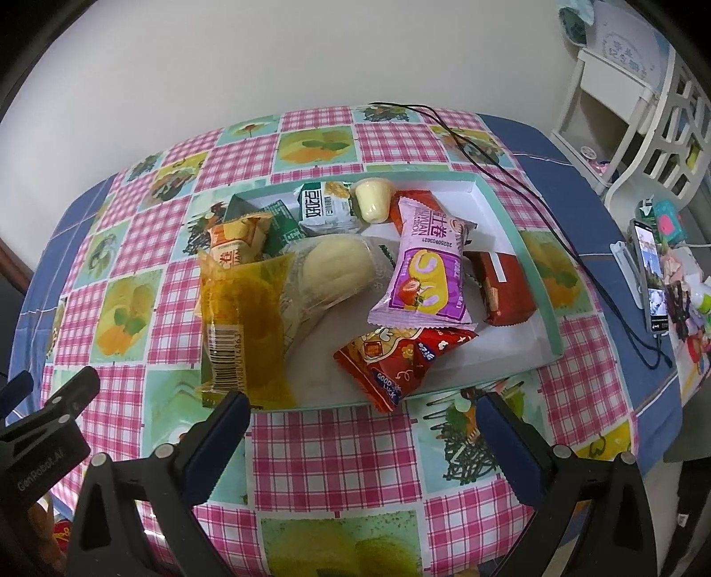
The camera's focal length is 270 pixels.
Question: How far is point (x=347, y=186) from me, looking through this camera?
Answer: 10.7 in

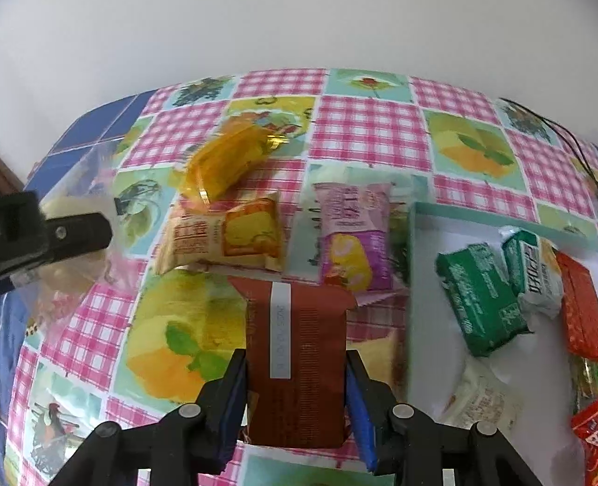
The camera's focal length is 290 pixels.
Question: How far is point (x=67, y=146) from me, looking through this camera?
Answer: 16.2 in

